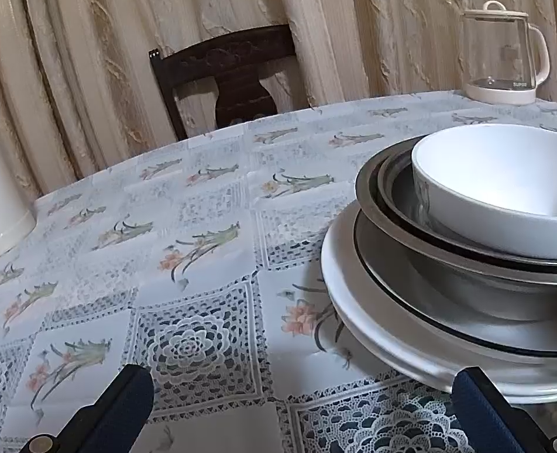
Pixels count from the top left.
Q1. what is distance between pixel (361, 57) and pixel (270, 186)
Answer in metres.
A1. 0.550 m

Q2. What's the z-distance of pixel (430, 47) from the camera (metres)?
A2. 0.874 m

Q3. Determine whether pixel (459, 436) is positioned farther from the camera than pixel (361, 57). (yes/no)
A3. No

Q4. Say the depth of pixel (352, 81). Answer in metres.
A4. 0.801 m

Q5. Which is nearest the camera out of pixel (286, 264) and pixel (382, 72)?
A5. Pixel (286, 264)

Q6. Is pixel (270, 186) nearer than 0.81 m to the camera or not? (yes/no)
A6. Yes

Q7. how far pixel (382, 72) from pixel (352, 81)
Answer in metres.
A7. 0.116 m

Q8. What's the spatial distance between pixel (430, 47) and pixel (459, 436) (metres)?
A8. 1.030 m

